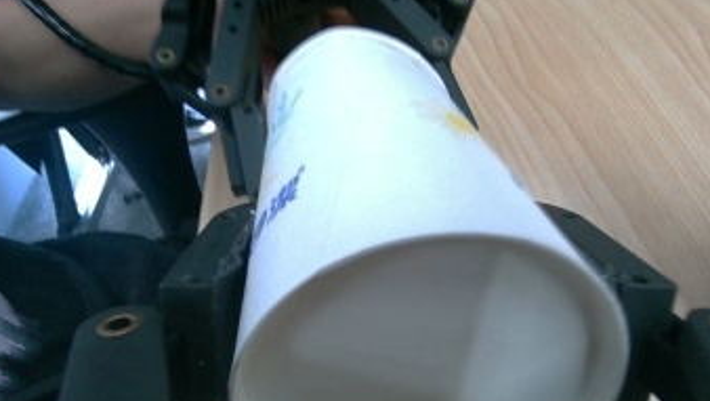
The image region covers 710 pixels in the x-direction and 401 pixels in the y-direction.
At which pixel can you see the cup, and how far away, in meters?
[402,231], 0.057 meters

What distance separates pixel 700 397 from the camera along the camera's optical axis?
0.188 feet

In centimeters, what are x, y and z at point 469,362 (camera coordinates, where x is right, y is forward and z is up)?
(1.7, 6.9, -2.4)

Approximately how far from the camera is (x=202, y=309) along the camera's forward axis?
0.07m

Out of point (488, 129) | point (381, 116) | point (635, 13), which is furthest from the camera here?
point (635, 13)

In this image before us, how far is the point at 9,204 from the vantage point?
131.9 cm

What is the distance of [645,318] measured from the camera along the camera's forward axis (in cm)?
7.0

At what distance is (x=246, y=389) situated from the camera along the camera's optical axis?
0.221ft

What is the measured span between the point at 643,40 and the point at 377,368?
32.7cm

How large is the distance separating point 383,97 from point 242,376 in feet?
0.18

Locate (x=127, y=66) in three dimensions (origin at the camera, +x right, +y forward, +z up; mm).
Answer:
(-157, 313, 93)

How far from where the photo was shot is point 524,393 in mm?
71

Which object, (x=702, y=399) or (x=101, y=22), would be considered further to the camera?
(x=101, y=22)

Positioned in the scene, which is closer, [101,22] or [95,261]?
[101,22]

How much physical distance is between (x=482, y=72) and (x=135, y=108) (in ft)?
0.99

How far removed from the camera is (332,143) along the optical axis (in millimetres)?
77

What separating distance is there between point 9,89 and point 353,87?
0.35 meters

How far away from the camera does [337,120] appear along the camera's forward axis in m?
0.08
